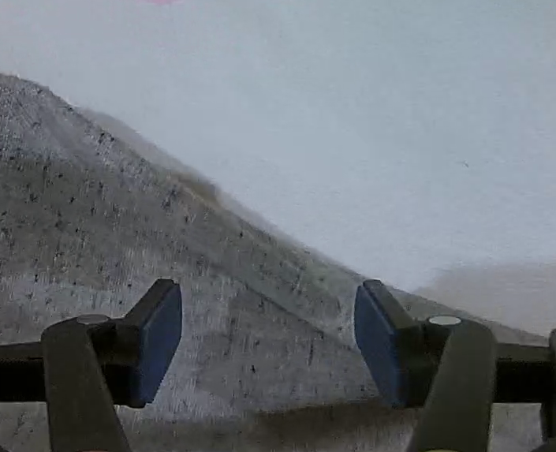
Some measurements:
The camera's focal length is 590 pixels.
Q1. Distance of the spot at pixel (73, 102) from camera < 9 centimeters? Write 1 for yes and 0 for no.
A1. 0

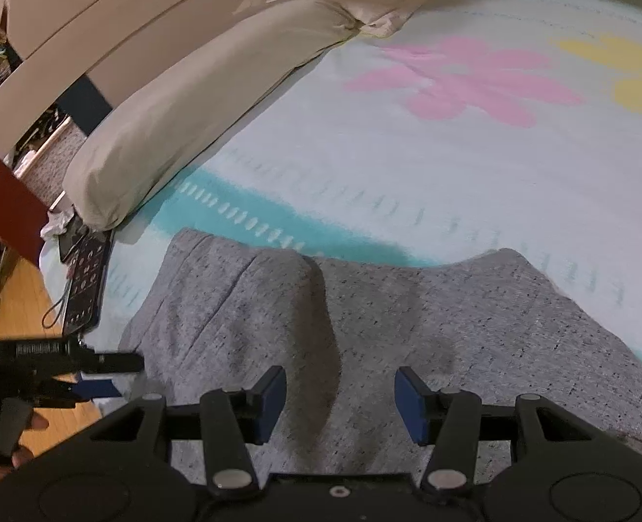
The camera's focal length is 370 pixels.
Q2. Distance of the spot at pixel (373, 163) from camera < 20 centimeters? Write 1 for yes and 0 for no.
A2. 0

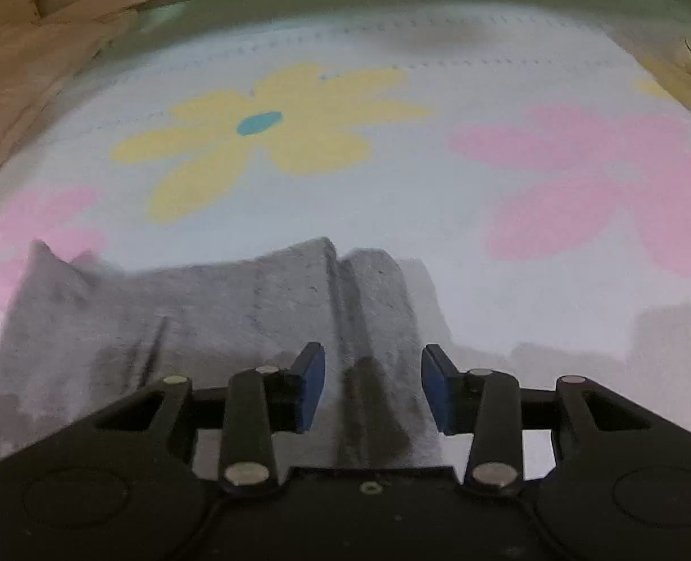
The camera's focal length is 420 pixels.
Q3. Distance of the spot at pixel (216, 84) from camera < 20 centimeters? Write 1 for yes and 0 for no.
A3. 0

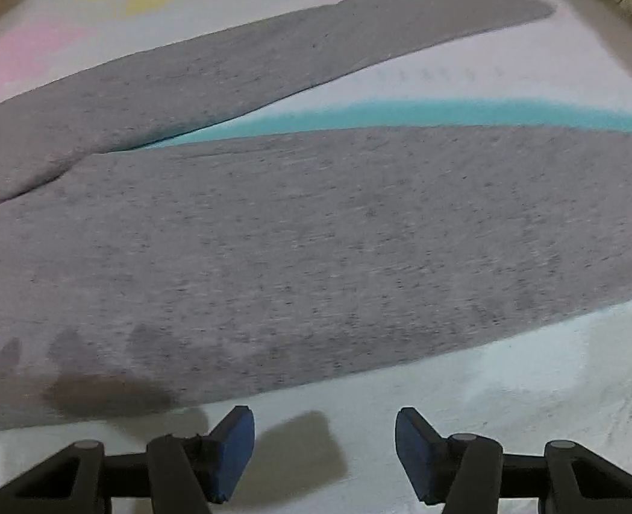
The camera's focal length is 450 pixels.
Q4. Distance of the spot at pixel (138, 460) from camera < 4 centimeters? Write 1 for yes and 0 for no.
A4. 0

